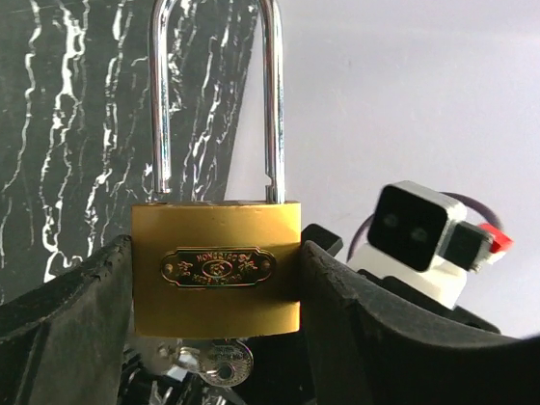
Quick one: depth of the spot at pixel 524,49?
Looks like 0.629m.

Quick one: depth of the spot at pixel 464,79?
Looks like 0.650m.

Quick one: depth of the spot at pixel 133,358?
Looks like 0.510m.

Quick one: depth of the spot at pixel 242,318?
Looks like 0.139m.

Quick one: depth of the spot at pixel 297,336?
Looks like 0.219m.

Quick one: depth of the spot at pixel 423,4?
Looks like 0.658m.

